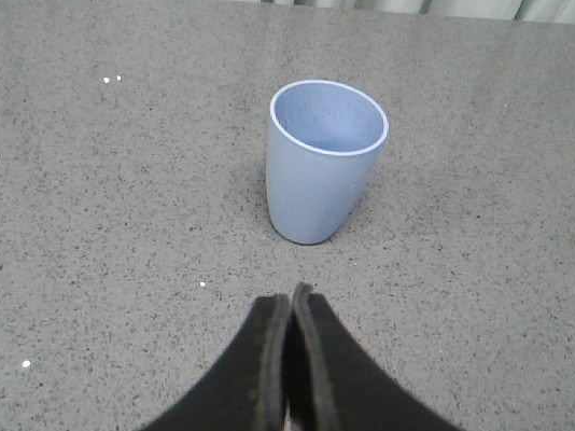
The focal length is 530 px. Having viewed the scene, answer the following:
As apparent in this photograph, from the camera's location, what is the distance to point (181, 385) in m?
0.32

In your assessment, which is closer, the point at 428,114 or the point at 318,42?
the point at 428,114

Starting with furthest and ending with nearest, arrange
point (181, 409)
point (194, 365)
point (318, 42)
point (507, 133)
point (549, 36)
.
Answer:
point (549, 36) → point (318, 42) → point (507, 133) → point (194, 365) → point (181, 409)

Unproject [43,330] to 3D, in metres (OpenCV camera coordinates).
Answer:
(-0.150, 0.070, 0.329)

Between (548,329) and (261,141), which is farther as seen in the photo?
(261,141)

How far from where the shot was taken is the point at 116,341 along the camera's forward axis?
13.03 inches

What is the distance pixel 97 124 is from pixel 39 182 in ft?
0.26

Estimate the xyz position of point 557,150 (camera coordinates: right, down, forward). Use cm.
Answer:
(27.1, -6.6, 53.4)

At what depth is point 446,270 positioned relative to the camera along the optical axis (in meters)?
0.41

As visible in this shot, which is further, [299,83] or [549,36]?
[549,36]

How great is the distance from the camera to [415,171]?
48.1 centimetres

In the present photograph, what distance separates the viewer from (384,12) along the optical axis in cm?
68.3

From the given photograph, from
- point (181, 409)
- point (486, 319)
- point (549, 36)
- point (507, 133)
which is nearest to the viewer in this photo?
point (181, 409)

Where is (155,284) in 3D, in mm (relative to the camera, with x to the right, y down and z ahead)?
(-90, 47, 361)

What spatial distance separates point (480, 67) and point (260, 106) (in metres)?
0.29

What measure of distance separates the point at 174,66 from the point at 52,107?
5.06 inches

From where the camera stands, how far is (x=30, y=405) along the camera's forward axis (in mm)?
299

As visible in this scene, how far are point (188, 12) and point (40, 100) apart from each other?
0.22 m

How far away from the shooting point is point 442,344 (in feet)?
1.19

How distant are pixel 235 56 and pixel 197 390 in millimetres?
525

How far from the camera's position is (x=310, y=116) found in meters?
0.39

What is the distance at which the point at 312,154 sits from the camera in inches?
12.55

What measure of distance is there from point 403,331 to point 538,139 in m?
0.30
